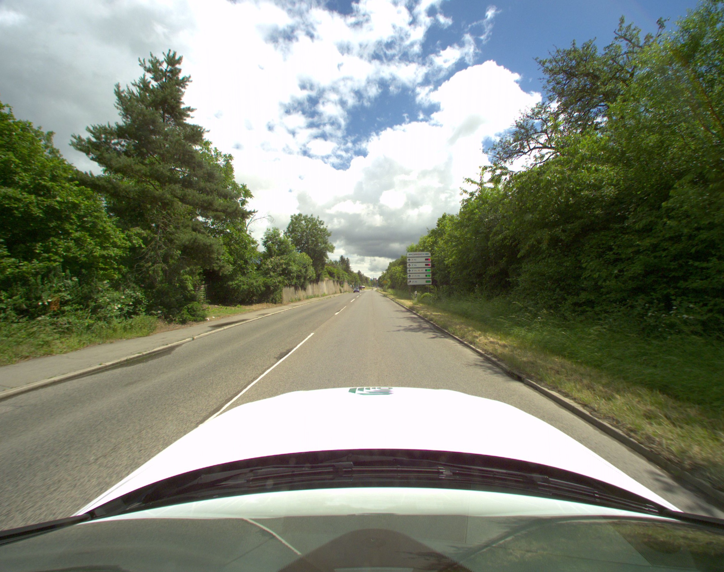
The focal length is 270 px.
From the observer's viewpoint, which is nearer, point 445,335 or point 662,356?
point 662,356

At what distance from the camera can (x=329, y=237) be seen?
141 ft

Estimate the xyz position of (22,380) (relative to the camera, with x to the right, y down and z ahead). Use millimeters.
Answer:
(-6506, 1798, 5114)

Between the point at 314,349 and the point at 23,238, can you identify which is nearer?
the point at 314,349

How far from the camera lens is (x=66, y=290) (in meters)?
7.99

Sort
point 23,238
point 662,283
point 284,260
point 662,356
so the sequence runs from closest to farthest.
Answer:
point 662,356 < point 662,283 < point 23,238 < point 284,260

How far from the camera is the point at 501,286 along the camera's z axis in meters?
16.4

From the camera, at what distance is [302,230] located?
130ft

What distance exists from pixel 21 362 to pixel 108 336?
255 cm

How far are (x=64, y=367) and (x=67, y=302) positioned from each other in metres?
3.37

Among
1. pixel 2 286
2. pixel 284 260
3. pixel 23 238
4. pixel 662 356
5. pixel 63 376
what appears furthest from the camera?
pixel 284 260

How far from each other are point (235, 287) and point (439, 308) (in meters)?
15.8

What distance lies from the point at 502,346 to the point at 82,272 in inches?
492

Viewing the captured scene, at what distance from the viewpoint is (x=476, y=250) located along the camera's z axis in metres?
14.7

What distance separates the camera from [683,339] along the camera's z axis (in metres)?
4.96

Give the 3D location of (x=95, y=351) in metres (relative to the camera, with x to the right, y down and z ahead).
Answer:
(-7.37, 1.80, 7.35)

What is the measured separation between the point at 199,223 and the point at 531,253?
1506 centimetres

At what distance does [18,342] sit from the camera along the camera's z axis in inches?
254

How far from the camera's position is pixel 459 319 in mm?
11283

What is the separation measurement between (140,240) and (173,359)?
5.80 metres

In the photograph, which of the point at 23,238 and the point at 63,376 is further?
the point at 23,238

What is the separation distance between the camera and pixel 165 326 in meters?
11.3

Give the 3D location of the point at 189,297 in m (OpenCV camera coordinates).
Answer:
(-8.90, 0.65, 13.55)
